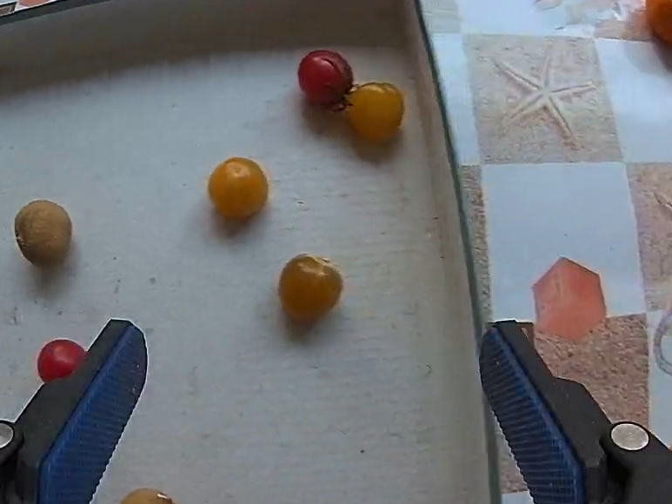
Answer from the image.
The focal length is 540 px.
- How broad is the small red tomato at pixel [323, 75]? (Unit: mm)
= 21
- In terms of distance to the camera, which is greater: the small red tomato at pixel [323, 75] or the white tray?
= small red tomato
